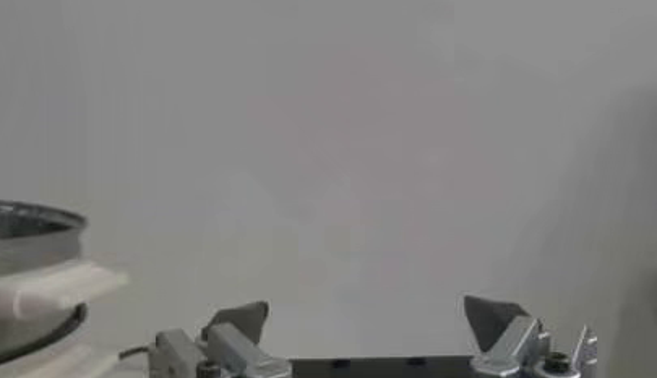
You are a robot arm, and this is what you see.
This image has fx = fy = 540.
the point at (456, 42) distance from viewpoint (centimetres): 63.9
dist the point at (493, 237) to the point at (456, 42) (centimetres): 24.1
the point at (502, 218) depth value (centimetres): 64.6
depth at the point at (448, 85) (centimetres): 64.2
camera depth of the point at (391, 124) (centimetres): 64.5
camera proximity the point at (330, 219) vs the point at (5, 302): point at (5, 302)
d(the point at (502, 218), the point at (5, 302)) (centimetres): 52.0
